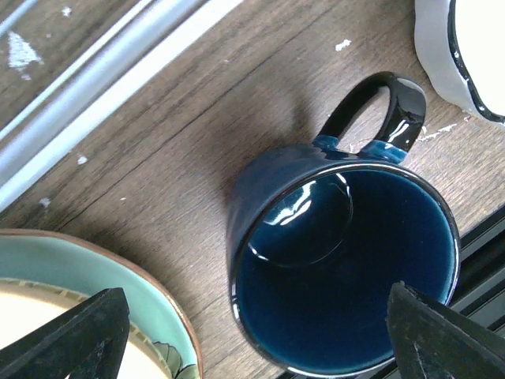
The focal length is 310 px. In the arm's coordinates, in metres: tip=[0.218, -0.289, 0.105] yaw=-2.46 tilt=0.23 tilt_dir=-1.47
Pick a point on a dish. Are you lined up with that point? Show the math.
Dish: at (58, 260)
Spot straight below the gripper: (252, 281)
Gap right in the picture ~ -0.094 m
Gap up in the picture ~ -0.015 m, after correcting for the viewing angle (in raw pixels, the point is above the landing spot)
Picture right, in the arm's axes = (cos(yaw), sin(yaw)) = (cos(-2.46), sin(-2.46)) = (-0.777, -0.630)
Picture up, in the arm's axes = (-sin(yaw), cos(yaw)) = (0.630, -0.777)
Move = gap right * picture right + gap up * picture up = -0.094 * (-0.777, -0.630) + (-0.015) * (0.630, -0.777) = (0.064, 0.071) m
New position = tip + move = (0.218, -0.289) + (0.064, 0.071) = (0.282, -0.218) m
Length of the move = sqrt(0.064**2 + 0.071**2) = 0.096 m
Lined up (within 0.02 m)? 0.096 >= 0.02, so no
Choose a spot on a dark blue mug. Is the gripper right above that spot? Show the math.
Dark blue mug: at (332, 225)
Spot straight below the gripper: (252, 281)
Gap right in the picture ~ 0.057 m
Gap up in the picture ~ -0.008 m, after correcting for the viewing angle (in raw pixels, the point is above the landing spot)
Picture right, in the arm's axes = (cos(yaw), sin(yaw)) = (cos(-2.46), sin(-2.46)) = (-0.777, -0.630)
Picture up, in the arm's axes = (-sin(yaw), cos(yaw)) = (0.630, -0.777)
Move = gap right * picture right + gap up * picture up = 0.057 * (-0.777, -0.630) + (-0.008) * (0.630, -0.777) = (-0.049, -0.030) m
New position = tip + move = (0.218, -0.289) + (-0.049, -0.030) = (0.169, -0.319) m
Length of the move = sqrt((-0.049)**2 + (-0.030)**2) = 0.057 m
Lined up (within 0.02 m)? 0.057 >= 0.02, so no
